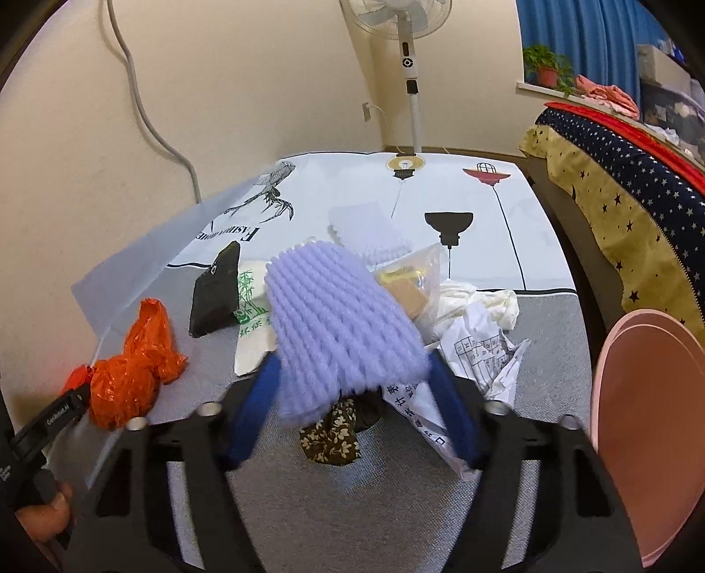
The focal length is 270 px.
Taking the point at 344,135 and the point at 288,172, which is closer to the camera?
the point at 288,172

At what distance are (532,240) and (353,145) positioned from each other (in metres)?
0.911

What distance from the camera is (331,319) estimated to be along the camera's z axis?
0.131m

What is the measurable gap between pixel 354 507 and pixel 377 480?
0.067 feet

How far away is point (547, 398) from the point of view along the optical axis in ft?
0.416

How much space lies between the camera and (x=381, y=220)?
0.937 ft

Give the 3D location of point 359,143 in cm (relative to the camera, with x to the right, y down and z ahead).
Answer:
(3.3, -61.3, 102.1)

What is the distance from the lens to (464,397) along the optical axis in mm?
78

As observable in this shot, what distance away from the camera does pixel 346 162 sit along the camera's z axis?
1.439 ft

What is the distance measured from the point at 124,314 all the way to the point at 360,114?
43.97 inches

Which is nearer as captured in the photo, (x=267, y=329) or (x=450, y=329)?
(x=450, y=329)

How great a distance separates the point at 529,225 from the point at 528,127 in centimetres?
132.5

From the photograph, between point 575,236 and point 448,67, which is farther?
point 448,67

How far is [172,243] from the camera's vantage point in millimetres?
323

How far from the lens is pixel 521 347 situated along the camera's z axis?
5.53 inches

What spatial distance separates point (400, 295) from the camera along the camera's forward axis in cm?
17.1

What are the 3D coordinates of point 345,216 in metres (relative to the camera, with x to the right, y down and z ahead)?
(-0.007, -0.088, 0.316)

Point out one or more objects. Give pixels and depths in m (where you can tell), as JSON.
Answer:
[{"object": "purple foam net", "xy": [339, 318]}, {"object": "white foam net", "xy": [370, 234]}, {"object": "standing fan", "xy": [410, 66], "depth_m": 0.850}, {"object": "clear bag", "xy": [410, 282]}, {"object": "pink bin", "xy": [648, 419]}, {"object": "table cloth", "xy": [353, 507], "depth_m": 0.111}]
